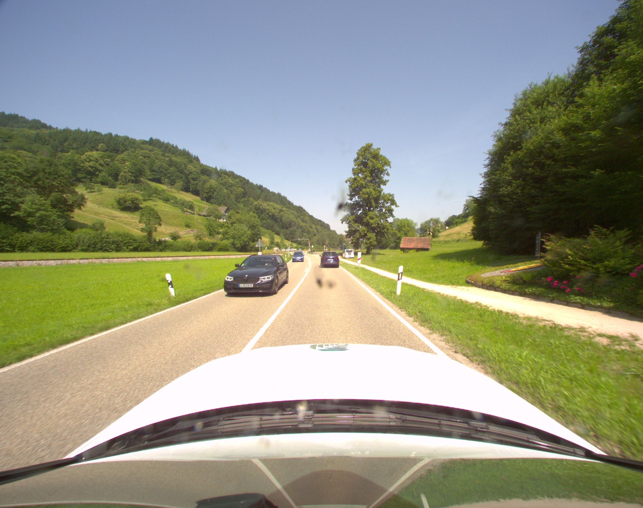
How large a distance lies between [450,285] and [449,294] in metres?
3.24

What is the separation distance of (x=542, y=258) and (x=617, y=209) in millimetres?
9733

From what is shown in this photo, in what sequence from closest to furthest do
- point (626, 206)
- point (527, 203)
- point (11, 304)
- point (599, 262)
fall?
1. point (599, 262)
2. point (11, 304)
3. point (626, 206)
4. point (527, 203)

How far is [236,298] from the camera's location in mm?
8283

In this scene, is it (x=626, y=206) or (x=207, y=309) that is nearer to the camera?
(x=207, y=309)

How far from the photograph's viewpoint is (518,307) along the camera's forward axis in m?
6.20

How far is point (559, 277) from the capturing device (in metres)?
8.25

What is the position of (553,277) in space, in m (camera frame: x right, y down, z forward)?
(7.93, 0.86, 8.39)

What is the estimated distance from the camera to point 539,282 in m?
7.97

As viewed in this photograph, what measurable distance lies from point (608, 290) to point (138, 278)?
25062mm

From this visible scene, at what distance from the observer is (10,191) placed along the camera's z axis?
6781cm

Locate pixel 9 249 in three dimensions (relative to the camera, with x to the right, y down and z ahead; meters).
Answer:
(-64.12, -0.68, 48.66)

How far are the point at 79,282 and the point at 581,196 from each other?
32.5 meters

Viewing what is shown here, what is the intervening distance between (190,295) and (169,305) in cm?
173

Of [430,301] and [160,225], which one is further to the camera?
[160,225]

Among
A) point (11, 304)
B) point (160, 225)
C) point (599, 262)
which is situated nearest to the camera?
point (599, 262)

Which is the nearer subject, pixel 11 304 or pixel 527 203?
pixel 11 304

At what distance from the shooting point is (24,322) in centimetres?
724

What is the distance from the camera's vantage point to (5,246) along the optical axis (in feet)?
158

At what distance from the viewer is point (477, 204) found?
25.2 metres

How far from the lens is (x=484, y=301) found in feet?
23.9

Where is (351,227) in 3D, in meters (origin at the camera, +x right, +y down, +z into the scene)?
(6.48, -6.31, 61.55)

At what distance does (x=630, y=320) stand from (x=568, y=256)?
2.94 meters
